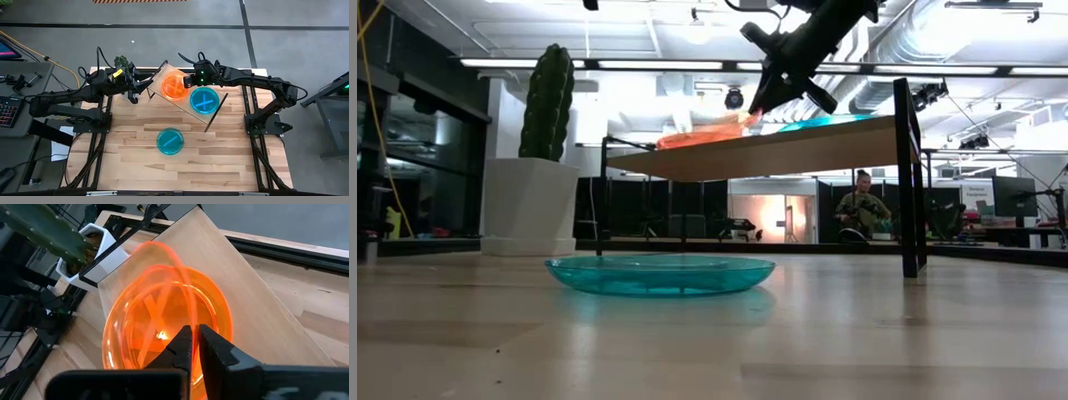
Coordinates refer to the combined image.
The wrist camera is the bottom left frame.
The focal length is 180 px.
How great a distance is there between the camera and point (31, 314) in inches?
18.16

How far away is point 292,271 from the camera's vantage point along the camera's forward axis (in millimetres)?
306

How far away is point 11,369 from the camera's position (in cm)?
57.8

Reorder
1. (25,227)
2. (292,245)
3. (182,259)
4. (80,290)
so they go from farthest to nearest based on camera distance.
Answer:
(80,290)
(292,245)
(25,227)
(182,259)

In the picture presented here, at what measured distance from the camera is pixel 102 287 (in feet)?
0.912

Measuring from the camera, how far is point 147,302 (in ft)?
0.675

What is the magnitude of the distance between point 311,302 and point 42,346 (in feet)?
2.229

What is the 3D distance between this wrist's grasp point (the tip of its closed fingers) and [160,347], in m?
0.089

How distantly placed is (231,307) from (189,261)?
8.2 cm

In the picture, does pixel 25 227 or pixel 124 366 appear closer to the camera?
pixel 124 366

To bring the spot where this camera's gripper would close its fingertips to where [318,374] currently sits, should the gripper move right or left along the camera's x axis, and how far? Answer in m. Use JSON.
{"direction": "right", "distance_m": 0.017}

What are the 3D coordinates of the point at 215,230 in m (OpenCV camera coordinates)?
(0.047, -0.090, 0.222)

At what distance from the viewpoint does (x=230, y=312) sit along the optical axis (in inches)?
7.00

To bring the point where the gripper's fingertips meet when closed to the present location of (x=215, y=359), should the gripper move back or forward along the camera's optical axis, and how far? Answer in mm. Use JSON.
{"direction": "back", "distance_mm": 42}

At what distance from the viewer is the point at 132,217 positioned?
0.547 metres

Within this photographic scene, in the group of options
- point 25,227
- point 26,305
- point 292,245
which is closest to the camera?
point 25,227

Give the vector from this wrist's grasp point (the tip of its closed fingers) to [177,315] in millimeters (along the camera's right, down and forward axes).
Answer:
(-11, -4, 84)

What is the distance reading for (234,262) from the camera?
19.5 centimetres

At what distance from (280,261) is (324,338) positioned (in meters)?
0.146

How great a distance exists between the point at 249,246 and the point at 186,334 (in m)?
0.318

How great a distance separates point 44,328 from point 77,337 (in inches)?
3.85

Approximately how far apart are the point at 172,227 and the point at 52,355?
516 millimetres

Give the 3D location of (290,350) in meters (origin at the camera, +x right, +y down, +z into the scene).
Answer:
(0.094, 0.041, 0.146)

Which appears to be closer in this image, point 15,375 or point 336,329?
point 336,329

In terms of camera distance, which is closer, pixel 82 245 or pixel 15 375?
pixel 82 245

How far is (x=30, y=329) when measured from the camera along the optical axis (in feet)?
1.994

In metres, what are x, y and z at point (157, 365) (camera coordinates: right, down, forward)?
(-0.007, 0.021, 0.059)
